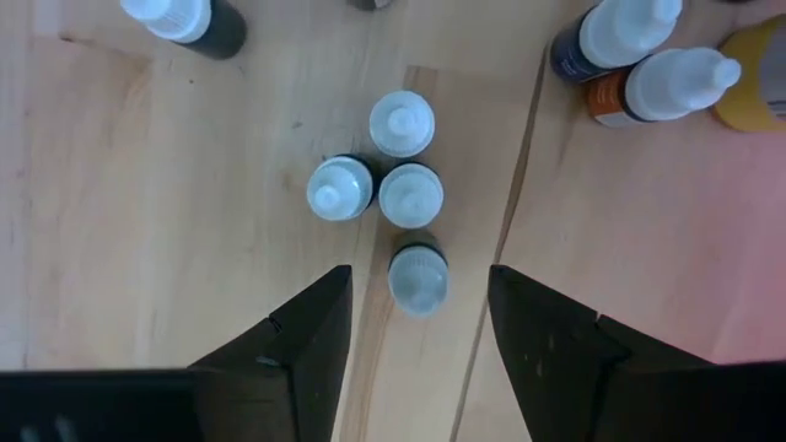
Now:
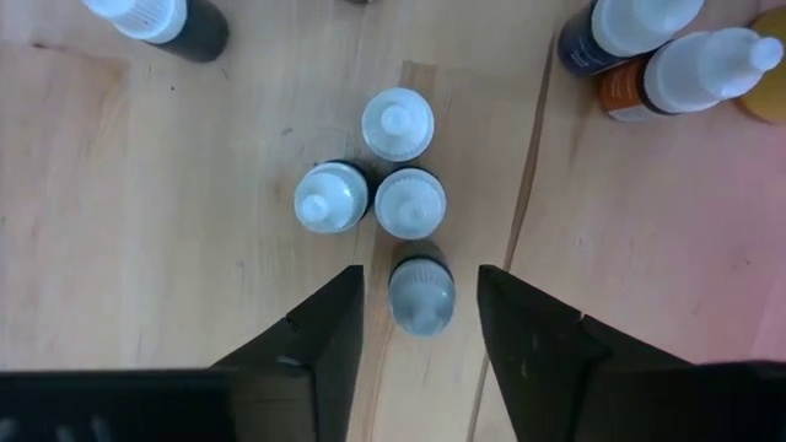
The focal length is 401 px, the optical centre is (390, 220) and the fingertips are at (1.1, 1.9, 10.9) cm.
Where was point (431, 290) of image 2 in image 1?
[428, 273]
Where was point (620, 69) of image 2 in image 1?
[605, 78]
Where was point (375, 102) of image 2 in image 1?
[382, 104]
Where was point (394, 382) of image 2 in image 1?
[391, 357]
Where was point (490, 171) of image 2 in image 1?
[485, 168]
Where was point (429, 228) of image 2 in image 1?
[427, 219]
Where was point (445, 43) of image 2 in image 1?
[446, 48]
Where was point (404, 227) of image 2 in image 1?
[405, 217]
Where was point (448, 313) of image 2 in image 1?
[443, 294]
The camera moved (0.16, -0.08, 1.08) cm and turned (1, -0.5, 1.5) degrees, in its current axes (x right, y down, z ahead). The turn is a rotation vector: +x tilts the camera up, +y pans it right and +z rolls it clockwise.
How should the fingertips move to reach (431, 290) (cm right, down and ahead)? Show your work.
In image 1: (428, 273)
Lens distortion: small
Corrected for the turn = (428, 273) rotated by (-1, 0.5, -1.5) degrees = (433, 279)
Parallax in y = 279 − 290 = -11 px
Pixels from centre = 279 − 220 = 59 px
Depth = (focal length × move down − pixels from centre × move ahead) ÷ parallax = (401 × (-0.08) − 59 × 1.08) ÷ (-11) = (-32.08 − 63.72) ÷ (-11) = -95.8 ÷ (-11) = 8.7 cm
Right of the camera = (x − centre x) × depth ÷ focal length = (431 − 390) × 8.7 ÷ 401 = 0.9 cm
Down from the camera = (y − centre y) × depth ÷ focal length = (290 − 220) × 8.7 ÷ 401 = 1.5 cm
From the fingertips = (right, down, depth) − fingertips = (0.9, 1.5, 8.7) − (1.1, 1.9, 10.9) = (-0.2, -0.4, -2.2) cm
Between the fingers? maybe
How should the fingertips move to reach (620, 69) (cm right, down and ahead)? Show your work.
In image 1: (605, 78)
Lens distortion: small
Corrected for the turn = (605, 78) rotated by (-1, 0.5, -1.5) degrees = (604, 80)
Parallax in x = 604 − 620 = -16 px
Pixels from centre = 604 − 390 = 214 px
Depth = (focal length × move right − pixels from centre × move ahead) ÷ parallax = (401 × 0.16 − 214 × 1.08) ÷ (-16) = (64.16 − 231.12) ÷ (-16) = -166.96 ÷ (-16) = 10.4 cm
Right of the camera = (x − centre x) × depth ÷ focal length = (620 − 390) × 10.4 ÷ 401 = 6.0 cm
Down from the camera = (y − centre y) × depth ÷ focal length = (69 − 220) × 10.4 ÷ 401 = -3.9 cm
From the fingertips = (right, down, depth) − fingertips = (6.0, -3.9, 10.4) − (1.1, 1.9, 10.9) = (4.9, -5.8, -0.5) cm
Between the fingers? no
